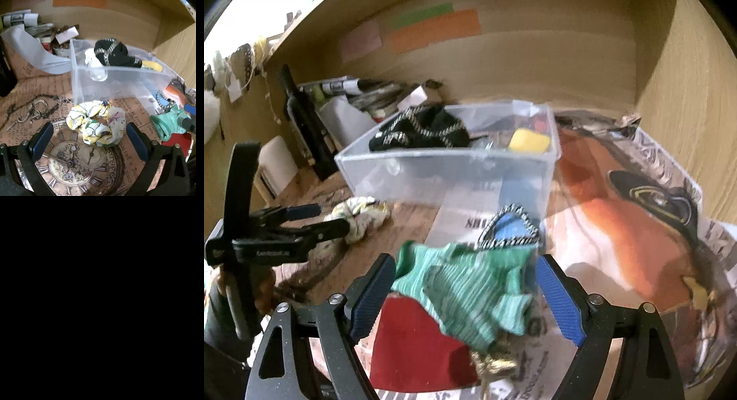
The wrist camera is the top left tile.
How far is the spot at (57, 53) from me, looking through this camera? 25.5 centimeters
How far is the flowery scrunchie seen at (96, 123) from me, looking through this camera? 11.5 centimeters
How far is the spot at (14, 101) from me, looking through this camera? 13.5 centimeters
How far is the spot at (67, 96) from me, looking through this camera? 17.1 centimeters
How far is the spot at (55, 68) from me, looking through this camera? 22.0 centimeters
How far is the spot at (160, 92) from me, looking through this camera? 21.3 centimeters
